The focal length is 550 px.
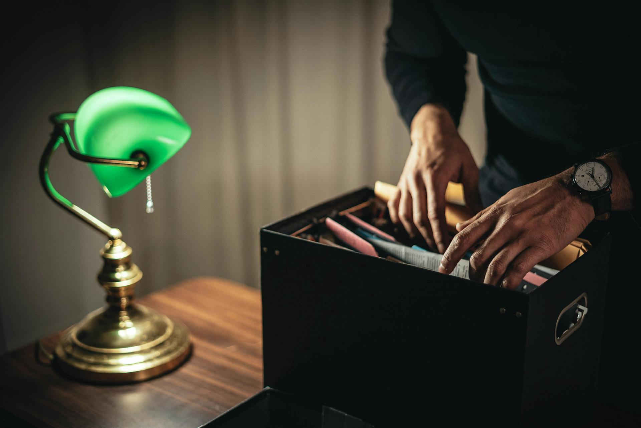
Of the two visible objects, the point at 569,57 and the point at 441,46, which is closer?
the point at 569,57

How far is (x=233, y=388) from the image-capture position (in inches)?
33.7

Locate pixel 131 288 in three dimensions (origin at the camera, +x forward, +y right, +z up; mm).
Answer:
(924, -316, -125)

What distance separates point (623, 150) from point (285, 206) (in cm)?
149

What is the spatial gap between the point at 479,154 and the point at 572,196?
1.03 metres

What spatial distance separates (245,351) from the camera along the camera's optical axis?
97 centimetres

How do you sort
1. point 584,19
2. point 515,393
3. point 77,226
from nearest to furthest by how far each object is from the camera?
point 515,393 < point 584,19 < point 77,226

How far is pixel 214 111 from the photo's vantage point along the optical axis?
2.11m

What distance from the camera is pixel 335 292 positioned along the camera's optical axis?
2.17 feet

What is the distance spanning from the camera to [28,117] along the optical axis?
1.93 m

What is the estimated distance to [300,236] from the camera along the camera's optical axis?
0.76 m

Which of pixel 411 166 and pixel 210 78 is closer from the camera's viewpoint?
pixel 411 166

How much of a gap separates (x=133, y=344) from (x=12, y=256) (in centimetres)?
129

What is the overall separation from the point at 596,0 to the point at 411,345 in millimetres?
543

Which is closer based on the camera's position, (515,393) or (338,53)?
(515,393)

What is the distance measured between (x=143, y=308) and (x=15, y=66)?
4.33 ft

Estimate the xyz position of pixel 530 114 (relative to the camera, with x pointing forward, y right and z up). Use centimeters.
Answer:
(90, 34, 16)

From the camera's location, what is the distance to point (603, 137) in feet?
2.72

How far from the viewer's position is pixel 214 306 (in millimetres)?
1138

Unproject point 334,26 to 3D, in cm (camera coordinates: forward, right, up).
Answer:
(176, 5, 60)

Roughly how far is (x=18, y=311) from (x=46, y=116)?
2.33ft

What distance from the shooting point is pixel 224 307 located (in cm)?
113

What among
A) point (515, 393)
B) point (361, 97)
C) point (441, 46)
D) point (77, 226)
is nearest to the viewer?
point (515, 393)
